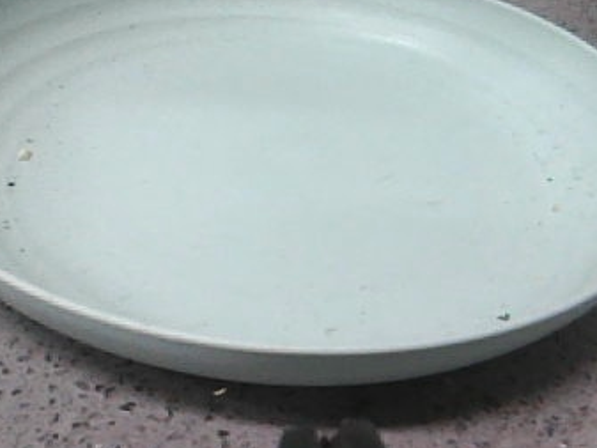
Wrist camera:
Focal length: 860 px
point (254, 167) compared to point (550, 314), nearer: Point (550, 314)
the pale green plate near (277, 151) camera distance: 25.5 centimetres
point (344, 34) z distance from camera: 31.3 centimetres
point (392, 186) depth estimate: 24.5 centimetres
point (567, 347) or point (424, 18) in front: Point (567, 347)
